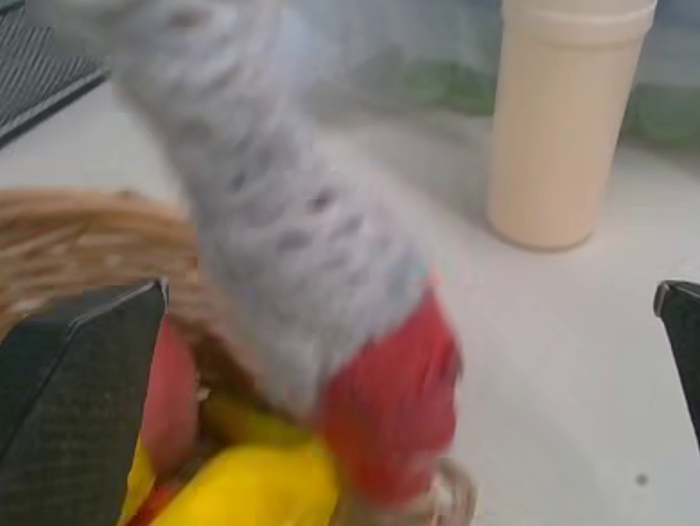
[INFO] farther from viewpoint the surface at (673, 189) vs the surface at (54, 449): The surface at (673, 189).
